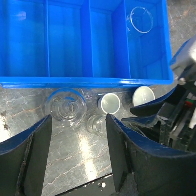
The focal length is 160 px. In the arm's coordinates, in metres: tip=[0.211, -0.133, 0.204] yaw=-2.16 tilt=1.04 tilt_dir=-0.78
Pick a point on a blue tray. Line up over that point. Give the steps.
Blue tray: pixel (78, 79)
Where the gripper would land: (55, 119)
Error right in the image: about 0.032 m
Error up in the image: about 0.066 m
Image right, in the arm's axes = (cos(yaw), sin(yaw)) = (cos(-2.16), sin(-2.16)) = (-0.556, -0.831)
Image up, in the arm's axes = (-sin(yaw), cos(yaw)) = (0.831, -0.556)
Move = error right * image right + error up * image up = 0.032 * (-0.556, -0.831) + 0.066 * (0.831, -0.556) = (0.037, -0.063) m
Target = tip + move = (0.211, -0.133) + (0.037, -0.063) = (0.248, -0.196) m
Distance to move = sqrt(0.037^2 + (-0.063)^2) = 0.073 m
Lined up already (within 0.02 m)? 0.073 >= 0.02, so no
